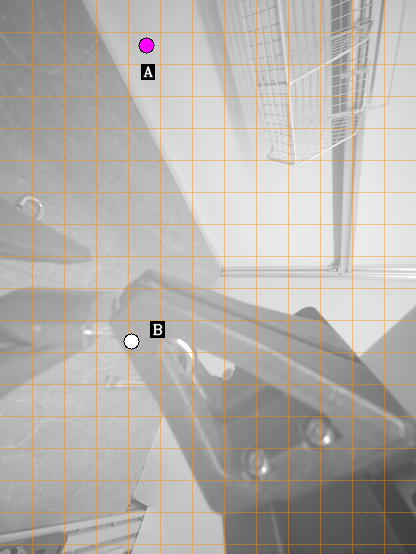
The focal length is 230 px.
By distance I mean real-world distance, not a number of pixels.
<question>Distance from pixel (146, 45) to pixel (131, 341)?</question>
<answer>roughly 610 millimetres</answer>
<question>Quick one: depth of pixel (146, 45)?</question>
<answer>roughly 467 millimetres</answer>
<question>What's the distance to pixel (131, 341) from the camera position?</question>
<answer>roughly 62 millimetres</answer>
